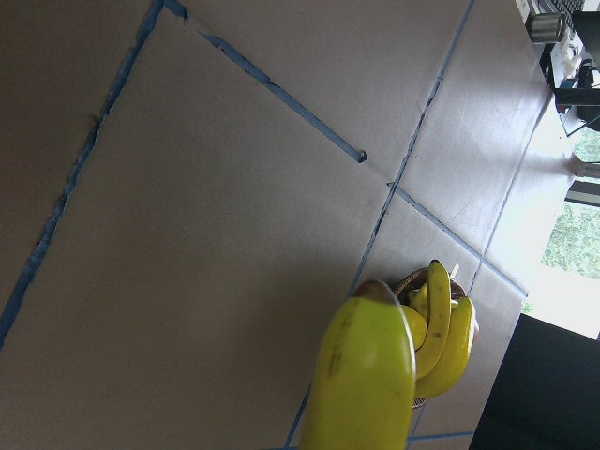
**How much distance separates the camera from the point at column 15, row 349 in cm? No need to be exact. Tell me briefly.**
32 cm, roughly.

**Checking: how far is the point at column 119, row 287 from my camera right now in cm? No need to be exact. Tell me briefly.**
I'd estimate 37 cm.

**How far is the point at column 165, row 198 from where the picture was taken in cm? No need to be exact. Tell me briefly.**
Somewhere near 38 cm.

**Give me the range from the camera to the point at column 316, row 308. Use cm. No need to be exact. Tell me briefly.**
Roughly 57 cm from the viewpoint.

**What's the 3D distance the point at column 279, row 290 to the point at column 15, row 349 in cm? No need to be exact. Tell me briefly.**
The distance is about 27 cm.

